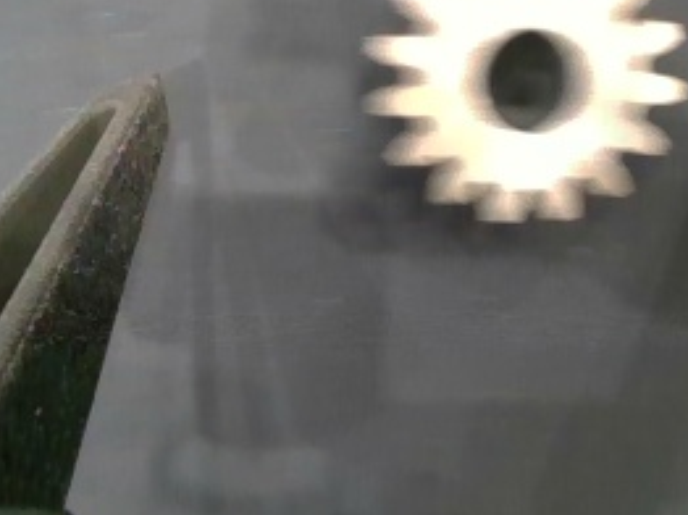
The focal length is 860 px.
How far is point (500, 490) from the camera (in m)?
0.161
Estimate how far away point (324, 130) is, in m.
0.147
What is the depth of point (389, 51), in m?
0.120
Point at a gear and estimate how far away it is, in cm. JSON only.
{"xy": [523, 93], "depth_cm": 14.4}
